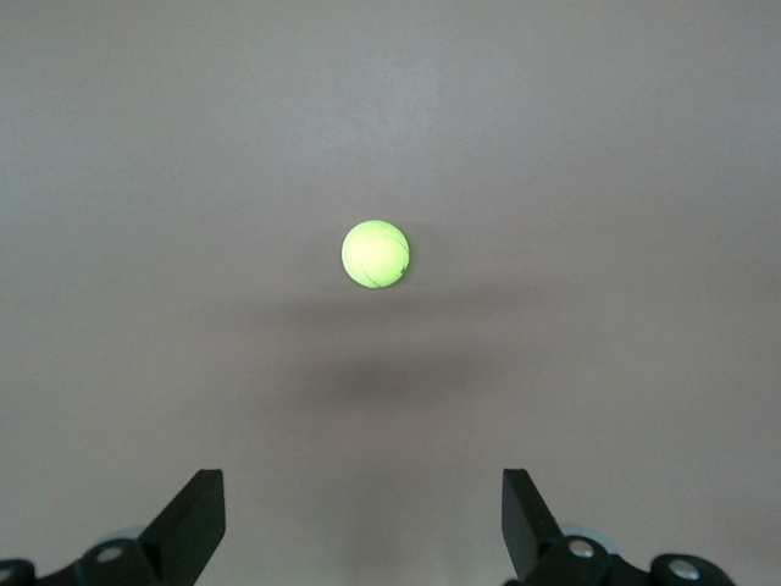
[request] In the gripper frame, what's the up/down move from the current aim to the ball at x=375, y=249 (mm)?
[reply] 83 mm up in the tool frame.
[request] How much more forward travel do the fingers need to be level with the ball at x=375, y=249 (mm)?
[reply] 290 mm.
